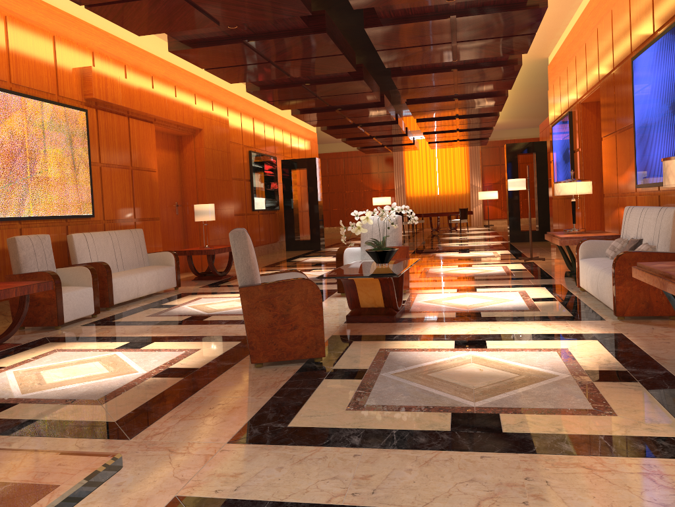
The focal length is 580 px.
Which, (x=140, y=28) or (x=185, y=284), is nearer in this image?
(x=140, y=28)

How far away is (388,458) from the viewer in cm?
248

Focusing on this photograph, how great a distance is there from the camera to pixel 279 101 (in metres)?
11.7

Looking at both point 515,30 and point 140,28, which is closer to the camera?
point 140,28

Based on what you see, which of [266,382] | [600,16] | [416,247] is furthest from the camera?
[416,247]

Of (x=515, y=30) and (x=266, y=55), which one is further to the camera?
(x=266, y=55)

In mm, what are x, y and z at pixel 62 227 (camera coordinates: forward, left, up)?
(7360, 3460, 34)

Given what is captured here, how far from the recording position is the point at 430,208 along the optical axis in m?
26.6

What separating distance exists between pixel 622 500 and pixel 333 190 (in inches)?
1009

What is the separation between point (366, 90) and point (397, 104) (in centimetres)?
698

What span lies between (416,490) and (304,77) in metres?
8.77

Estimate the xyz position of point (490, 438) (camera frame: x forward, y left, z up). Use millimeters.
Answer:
(2636, -692, -940)

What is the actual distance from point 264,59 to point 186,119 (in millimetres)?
2712

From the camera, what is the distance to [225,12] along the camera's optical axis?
6408 millimetres

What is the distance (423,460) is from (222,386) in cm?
162

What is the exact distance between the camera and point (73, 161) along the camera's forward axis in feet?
24.7

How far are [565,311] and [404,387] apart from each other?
8.77 feet

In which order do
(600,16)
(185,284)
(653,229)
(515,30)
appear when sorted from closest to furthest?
(653,229) < (515,30) < (600,16) < (185,284)

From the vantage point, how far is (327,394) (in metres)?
3.39

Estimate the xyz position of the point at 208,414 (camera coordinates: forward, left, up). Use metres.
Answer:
(3.16, 0.70, -0.99)

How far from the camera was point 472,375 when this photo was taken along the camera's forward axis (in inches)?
142

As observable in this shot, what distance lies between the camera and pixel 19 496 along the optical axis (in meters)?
0.70

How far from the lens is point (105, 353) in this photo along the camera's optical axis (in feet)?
15.6
